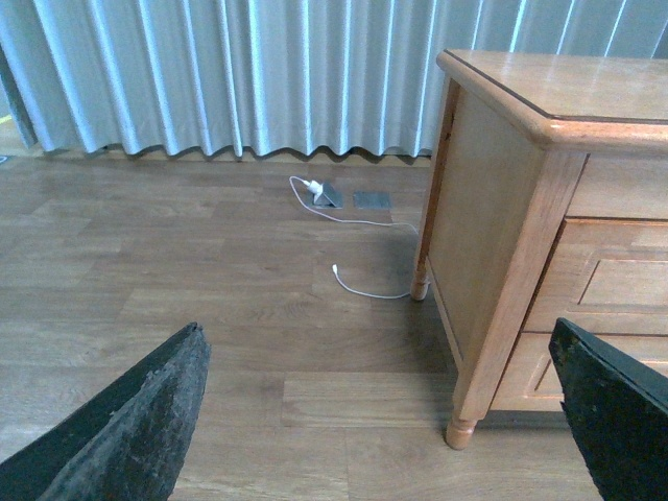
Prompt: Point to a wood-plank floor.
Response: column 158, row 283

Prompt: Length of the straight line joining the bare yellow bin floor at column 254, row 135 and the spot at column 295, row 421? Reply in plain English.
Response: This image doesn't seem to have a bare yellow bin floor in it.

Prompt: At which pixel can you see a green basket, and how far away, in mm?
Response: I can't tell, because I don't see any green basket.

